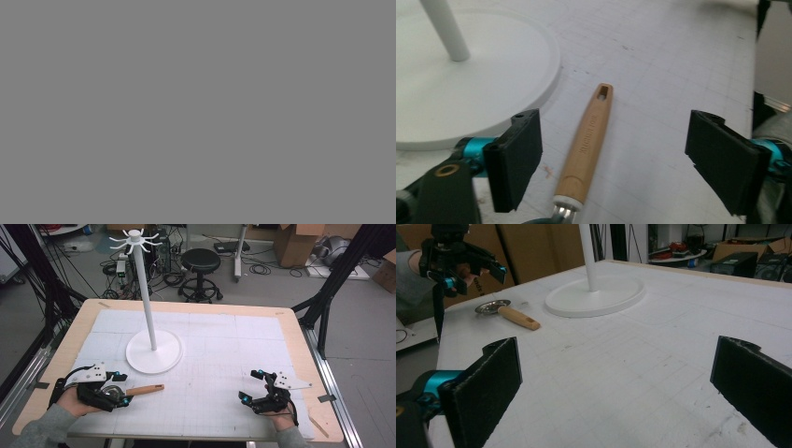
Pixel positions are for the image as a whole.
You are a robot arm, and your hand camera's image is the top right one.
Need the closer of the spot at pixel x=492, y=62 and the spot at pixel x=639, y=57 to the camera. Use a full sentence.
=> The spot at pixel x=492, y=62 and the spot at pixel x=639, y=57 differ in depth, and the closer of them is the spot at pixel x=492, y=62.
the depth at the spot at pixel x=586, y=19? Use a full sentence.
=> Looking through the camera, the spot at pixel x=586, y=19 is about 12.1 in away.
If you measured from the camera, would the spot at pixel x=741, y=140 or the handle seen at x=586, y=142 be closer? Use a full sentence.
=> Out of the spot at pixel x=741, y=140 and the handle seen at x=586, y=142, closest to the camera is the spot at pixel x=741, y=140.
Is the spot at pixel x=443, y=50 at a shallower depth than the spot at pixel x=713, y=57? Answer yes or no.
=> yes
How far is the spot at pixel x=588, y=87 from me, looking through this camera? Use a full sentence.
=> The z-distance from the camera to the spot at pixel x=588, y=87 is 8.6 in.
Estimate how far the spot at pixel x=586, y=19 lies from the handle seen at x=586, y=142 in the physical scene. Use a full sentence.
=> The distance separating the handle seen at x=586, y=142 and the spot at pixel x=586, y=19 is roughly 8.8 in.
